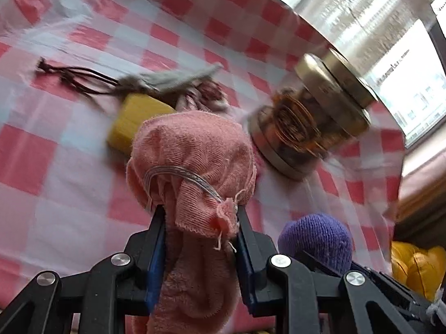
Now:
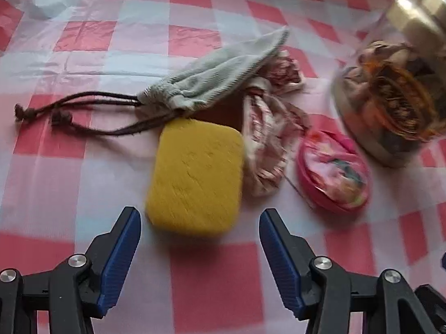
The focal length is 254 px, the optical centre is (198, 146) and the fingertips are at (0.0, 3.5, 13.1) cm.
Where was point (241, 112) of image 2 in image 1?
[176, 102]
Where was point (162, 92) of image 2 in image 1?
[135, 77]
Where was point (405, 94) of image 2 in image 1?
[297, 116]
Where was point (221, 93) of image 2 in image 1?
[169, 88]
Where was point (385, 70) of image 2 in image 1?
[284, 101]
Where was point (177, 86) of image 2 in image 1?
[143, 77]
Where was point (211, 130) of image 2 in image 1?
[158, 104]
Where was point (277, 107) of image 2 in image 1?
[202, 110]
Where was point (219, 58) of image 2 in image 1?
[172, 73]
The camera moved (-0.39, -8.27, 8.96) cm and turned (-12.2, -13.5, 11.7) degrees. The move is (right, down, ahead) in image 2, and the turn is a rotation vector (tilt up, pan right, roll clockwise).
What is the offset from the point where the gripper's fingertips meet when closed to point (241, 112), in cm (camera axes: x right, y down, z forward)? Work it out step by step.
Same point in image 1: (176, 102)
Lens distortion: small
Corrected for the turn = (176, 102) rotated by (12.2, 13.5, -11.7) degrees = (222, 43)
Shift in y = 43 - 112 = -69 px
Pixels from centre = 43 - 146 = -103 px
Depth = (focal length · move down - pixels from centre · move ahead) / shift = (254 · (-8.27) - (-103) · 8.96) / (-69) = (-2100.58 - (-922.88)) / (-69) = -1177.7 / (-69) = 17.1 cm
Right of the camera = (x - centre x) · depth / focal length = (241 - 198) · 17.1 / 254 = 2.9 cm
Down from the camera = (y - centre y) · depth / focal length = (112 - 146) · 17.1 / 254 = -2.3 cm
From the fingertips = (right, down, depth) - fingertips = (2.9, -2.3, 17.1) - (0.0, 3.5, 13.1) = (2.9, -5.8, 4.0) cm
Would the fingertips close on that exact spot? no
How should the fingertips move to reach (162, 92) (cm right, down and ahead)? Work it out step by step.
Same point in image 1: (135, 77)
Lens distortion: small
Corrected for the turn = (135, 77) rotated by (12.2, 13.5, -11.7) degrees = (175, 28)
Shift in y = 28 - 92 = -64 px
Pixels from centre = 28 - 146 = -118 px
Depth = (focal length · move down - pixels from centre · move ahead) / shift = (254 · (-8.27) - (-118) · 8.96) / (-64) = (-2100.58 - (-1057.28)) / (-64) = -1043.3 / (-64) = 16.3 cm
Right of the camera ≈ -2.3 cm
Down from the camera ≈ -3.6 cm
From the fingertips = (right, down, depth) - fingertips = (-2.3, -3.6, 16.3) - (0.0, 3.5, 13.1) = (-2.3, -7.1, 3.2) cm
Would the fingertips close on that exact spot? no
